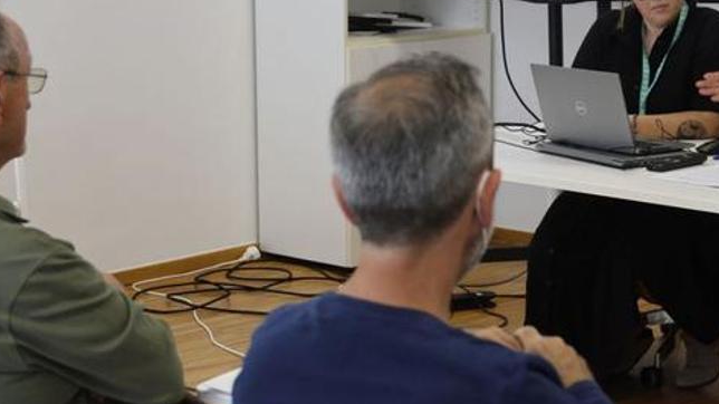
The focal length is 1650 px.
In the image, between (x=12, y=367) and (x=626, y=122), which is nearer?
(x=12, y=367)

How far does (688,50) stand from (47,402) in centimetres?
244

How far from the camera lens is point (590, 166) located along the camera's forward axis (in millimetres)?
3855

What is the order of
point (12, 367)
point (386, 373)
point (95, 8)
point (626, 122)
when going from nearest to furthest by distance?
point (386, 373) < point (12, 367) < point (626, 122) < point (95, 8)

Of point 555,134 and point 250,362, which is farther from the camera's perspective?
point 555,134

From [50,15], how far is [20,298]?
11.1 ft

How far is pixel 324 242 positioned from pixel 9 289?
377cm

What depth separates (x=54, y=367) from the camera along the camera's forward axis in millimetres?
2304

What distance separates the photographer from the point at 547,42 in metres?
6.12

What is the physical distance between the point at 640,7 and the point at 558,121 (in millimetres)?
430

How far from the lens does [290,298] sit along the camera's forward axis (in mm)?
5642

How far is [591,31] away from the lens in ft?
14.7

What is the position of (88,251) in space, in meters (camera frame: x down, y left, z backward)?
(0.17, 0.93, -5.72)

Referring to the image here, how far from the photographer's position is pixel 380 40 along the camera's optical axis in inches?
233

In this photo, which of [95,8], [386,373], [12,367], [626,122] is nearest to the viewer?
[386,373]

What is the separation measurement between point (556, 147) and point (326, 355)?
2392 millimetres

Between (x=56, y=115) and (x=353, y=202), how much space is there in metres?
3.91

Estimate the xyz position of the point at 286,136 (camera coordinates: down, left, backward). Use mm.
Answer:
(-239, 267, -6074)

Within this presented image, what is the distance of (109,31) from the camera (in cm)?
569

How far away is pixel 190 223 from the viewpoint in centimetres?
607

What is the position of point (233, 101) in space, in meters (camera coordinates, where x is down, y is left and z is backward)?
(-0.37, 0.46, -6.13)

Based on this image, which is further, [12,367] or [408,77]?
[12,367]

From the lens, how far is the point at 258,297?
5663 mm
